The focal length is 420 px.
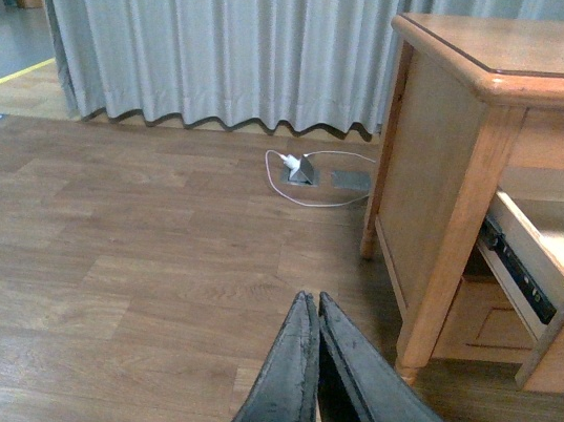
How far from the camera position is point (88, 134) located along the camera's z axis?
1.523 metres

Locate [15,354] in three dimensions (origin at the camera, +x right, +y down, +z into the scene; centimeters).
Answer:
(-47.5, 25.5, 71.1)

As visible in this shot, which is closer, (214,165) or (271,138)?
(214,165)

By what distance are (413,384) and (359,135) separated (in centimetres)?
110.2

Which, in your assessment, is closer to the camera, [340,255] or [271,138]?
[340,255]

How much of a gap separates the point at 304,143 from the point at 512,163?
1171 mm

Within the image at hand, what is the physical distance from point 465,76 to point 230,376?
0.571m

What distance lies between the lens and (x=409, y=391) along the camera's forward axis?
6.9cm

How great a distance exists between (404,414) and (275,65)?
154.5 cm

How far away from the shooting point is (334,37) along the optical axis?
145.5 centimetres

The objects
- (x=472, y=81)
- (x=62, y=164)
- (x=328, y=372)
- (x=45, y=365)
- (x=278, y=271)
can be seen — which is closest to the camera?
(x=328, y=372)

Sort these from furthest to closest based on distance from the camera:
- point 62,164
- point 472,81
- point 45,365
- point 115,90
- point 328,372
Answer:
point 115,90
point 62,164
point 45,365
point 472,81
point 328,372

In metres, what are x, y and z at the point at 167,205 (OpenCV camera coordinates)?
(-0.319, -0.016, 1.152)

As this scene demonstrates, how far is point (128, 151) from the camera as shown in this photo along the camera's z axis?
4.670 feet

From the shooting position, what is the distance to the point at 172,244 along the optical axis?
1.010 m

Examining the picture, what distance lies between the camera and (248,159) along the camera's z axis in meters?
1.434

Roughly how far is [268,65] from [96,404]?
123.5 cm

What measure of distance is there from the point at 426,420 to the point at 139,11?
1.607m

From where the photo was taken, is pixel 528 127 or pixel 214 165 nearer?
pixel 528 127

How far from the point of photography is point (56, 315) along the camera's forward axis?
79.7cm

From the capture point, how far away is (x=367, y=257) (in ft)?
3.287

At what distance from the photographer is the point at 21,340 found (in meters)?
0.739

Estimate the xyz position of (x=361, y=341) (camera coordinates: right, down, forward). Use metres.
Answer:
(0.015, 0.025, 0.079)
